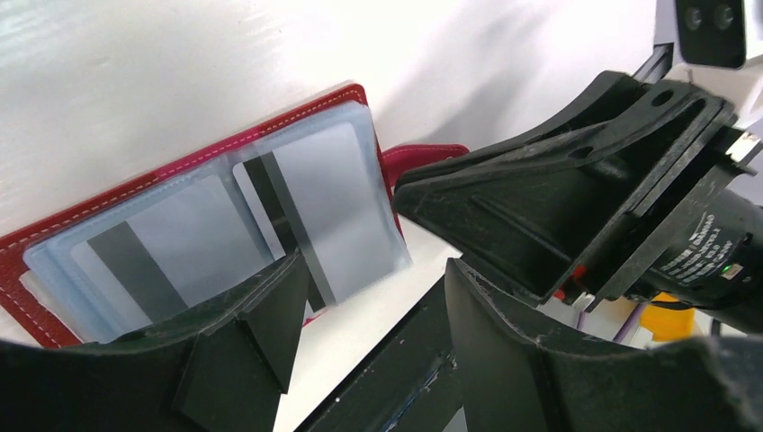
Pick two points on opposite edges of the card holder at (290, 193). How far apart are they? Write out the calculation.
Real size ≈ 14.7 cm
Edges: (59, 316), (384, 184)
Size in pixels = √((384 − 59)² + (316 − 184)²) = 351 px
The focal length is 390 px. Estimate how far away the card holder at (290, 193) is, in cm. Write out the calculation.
Distance = focal length × real size ÷ size in pixels = 390 × 14.7 ÷ 351 = 16.3 cm
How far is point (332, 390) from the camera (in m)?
0.24
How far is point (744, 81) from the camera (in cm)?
15.6
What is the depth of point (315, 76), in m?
0.18
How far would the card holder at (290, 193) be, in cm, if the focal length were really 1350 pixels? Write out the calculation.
Distance = focal length × real size ÷ size in pixels = 1350 × 14.7 ÷ 351 = 56.5 cm
